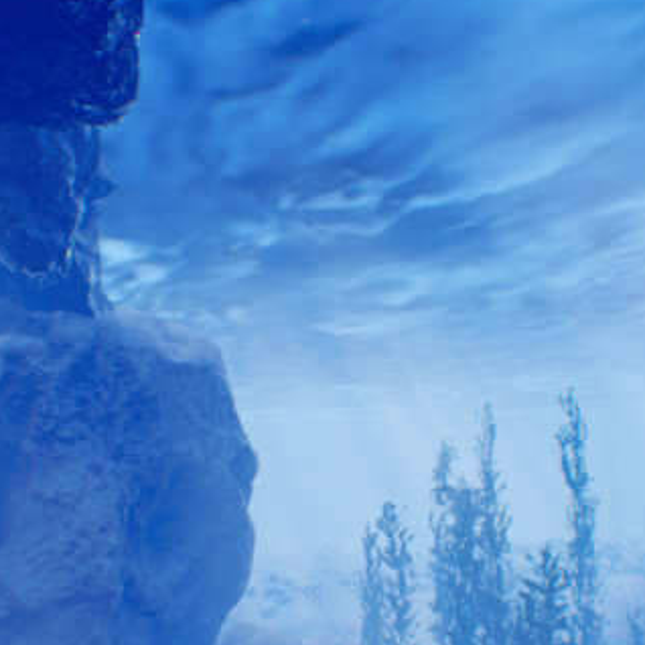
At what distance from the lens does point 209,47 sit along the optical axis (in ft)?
32.2

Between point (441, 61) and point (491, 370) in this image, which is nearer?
point (441, 61)

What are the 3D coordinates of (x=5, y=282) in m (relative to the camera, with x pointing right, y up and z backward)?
(-5.39, 0.58, -11.27)

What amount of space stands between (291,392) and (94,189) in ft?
100

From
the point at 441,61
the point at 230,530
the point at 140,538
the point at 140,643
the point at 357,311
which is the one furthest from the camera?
the point at 357,311

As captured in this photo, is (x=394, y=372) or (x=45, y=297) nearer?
(x=45, y=297)

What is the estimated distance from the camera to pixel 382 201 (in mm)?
14688

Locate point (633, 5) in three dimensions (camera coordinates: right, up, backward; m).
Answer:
(4.00, 3.94, -9.27)

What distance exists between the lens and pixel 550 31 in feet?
31.8

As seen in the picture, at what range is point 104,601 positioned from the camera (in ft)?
32.9

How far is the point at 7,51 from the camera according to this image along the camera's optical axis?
7481 millimetres

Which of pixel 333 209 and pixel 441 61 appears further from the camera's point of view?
pixel 333 209

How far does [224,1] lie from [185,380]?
21.1 ft

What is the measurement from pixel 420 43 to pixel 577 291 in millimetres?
13676

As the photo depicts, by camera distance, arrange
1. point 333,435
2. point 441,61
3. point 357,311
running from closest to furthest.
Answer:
point 441,61, point 357,311, point 333,435

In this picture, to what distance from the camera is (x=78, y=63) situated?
7615mm

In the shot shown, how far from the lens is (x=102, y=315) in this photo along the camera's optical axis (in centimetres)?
1235

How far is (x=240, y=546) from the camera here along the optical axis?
13607 millimetres

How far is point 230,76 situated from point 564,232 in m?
9.67

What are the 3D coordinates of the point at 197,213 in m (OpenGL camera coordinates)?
(-2.77, 2.25, -15.05)

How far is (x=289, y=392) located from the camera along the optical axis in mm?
41392

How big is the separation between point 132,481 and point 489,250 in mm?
11049

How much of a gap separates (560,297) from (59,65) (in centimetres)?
1803
